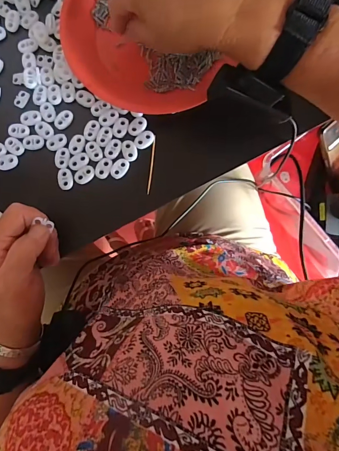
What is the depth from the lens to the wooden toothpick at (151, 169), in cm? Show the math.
Opposite edges: (155, 137), (147, 195)
Physical size across the line of sight ≈ 6.2 cm
Size in the image = sqrt((155 - 147)^2 + (195 - 137)^2) = 59 px
Focal length ≈ 310 px
Depth = focal length * physical size / size in the image = 310 * 6.2 / 59 = 32.6 cm
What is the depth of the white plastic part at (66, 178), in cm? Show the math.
Opposite edges: (65, 168), (65, 190)
Physical size across the line of sight ≈ 2.3 cm
Size in the image = 190 - 168 = 22 px
Depth = focal length * physical size / size in the image = 310 * 2.3 / 22 = 32.4 cm
